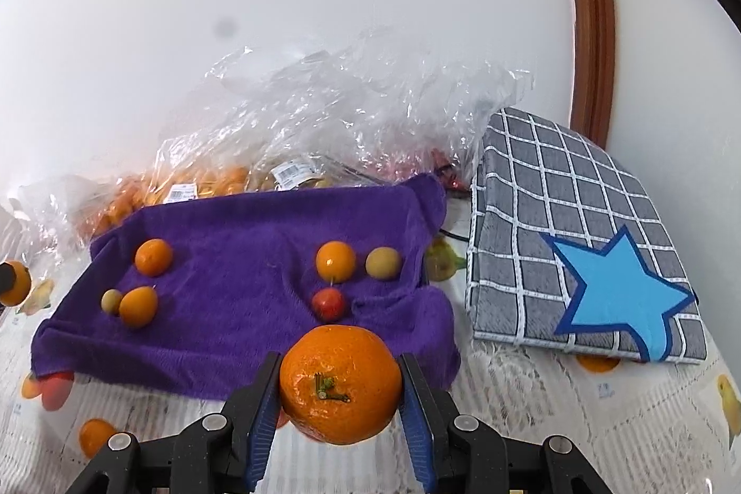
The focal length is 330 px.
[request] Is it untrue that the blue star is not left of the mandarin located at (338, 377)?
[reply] no
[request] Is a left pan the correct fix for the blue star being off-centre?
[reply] no
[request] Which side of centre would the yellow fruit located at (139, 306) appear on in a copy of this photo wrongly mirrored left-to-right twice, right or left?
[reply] left
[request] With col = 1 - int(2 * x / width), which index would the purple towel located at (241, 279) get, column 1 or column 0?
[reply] column 1
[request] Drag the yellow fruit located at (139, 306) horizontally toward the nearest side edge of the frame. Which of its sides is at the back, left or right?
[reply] right
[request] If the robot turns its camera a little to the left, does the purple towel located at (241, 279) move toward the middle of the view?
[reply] yes
